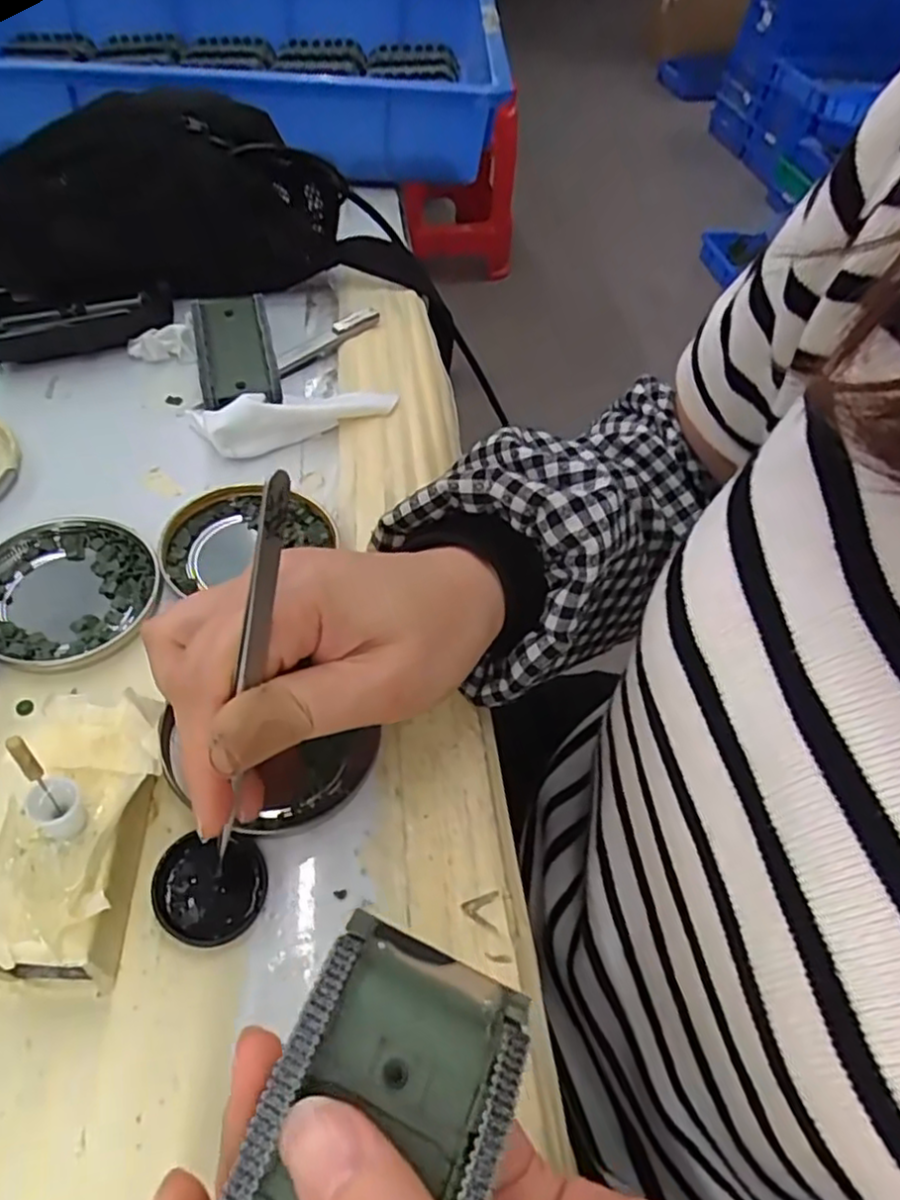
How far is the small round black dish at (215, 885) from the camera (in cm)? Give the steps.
Endpoints: (150, 889), (267, 889)
Real size: about 3.8 cm
Apparent size = 267 - 150 = 117 px
Focal length: about 690 px
Depth = focal length * real size / apparent size = 690 * 3.8 / 117 = 22.4 cm
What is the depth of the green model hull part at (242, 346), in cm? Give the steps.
Endpoints: (204, 300), (217, 410)
Real size: about 6.5 cm
Apparent size = sqrt((217 - 204)^2 + (410 - 300)^2) = 111 px
Depth = focal length * real size / apparent size = 690 * 6.5 / 111 = 40.4 cm
